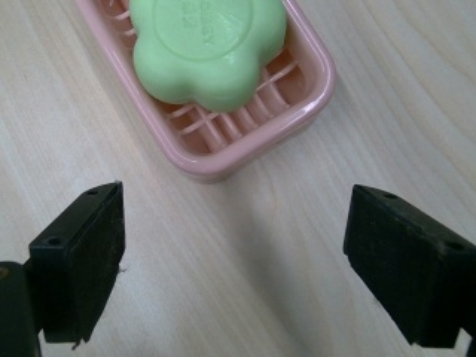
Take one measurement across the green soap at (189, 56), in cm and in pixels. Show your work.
Real size ~ 5.8 cm
Edges: (133, 56), (274, 56)
Size in the image = 274 - 133 = 141 px
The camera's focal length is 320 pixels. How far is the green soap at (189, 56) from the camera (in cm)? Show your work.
Depth = focal length * real size / size in the image = 320 * 5.8 / 141 = 13.2 cm
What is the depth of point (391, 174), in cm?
16.6
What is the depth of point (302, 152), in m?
0.17
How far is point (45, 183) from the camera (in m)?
0.18
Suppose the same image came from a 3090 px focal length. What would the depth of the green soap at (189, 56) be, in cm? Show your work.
Depth = focal length * real size / size in the image = 3090 * 5.8 / 141 = 127.1 cm
